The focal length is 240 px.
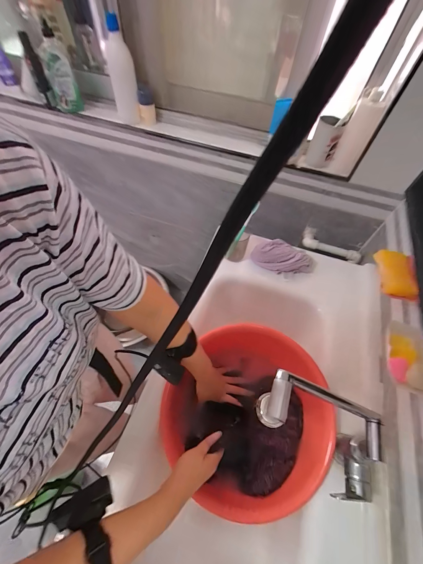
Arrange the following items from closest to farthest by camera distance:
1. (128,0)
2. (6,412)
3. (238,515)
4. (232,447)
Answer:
1. (6,412)
2. (238,515)
3. (232,447)
4. (128,0)

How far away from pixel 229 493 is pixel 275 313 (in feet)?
1.442

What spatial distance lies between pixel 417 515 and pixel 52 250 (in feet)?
2.153

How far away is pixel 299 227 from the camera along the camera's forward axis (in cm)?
101.1

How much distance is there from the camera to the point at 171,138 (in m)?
0.898

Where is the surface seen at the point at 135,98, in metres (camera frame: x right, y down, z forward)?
(-0.253, -0.609, 0.804)

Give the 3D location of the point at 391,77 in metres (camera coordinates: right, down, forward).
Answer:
(0.438, -0.498, 0.591)

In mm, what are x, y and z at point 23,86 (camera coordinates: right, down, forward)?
(-652, -680, 842)

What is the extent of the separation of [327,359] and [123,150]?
1.071 metres

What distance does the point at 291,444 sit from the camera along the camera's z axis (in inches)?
21.60

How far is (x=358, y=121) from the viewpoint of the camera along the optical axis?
0.709 meters

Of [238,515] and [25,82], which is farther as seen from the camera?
[25,82]

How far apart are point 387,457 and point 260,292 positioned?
0.447 meters

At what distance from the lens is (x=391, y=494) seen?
1.424 feet

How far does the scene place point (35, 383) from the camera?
0.235 meters

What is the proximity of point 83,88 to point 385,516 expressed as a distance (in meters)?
1.558

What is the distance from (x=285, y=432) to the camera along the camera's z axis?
0.551 meters

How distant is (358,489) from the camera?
1.334 ft

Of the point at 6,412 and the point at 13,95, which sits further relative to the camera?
the point at 13,95

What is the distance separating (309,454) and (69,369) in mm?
501

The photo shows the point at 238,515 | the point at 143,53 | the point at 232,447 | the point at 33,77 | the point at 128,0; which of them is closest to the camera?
the point at 238,515

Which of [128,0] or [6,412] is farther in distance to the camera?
[128,0]

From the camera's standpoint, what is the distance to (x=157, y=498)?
0.358 meters
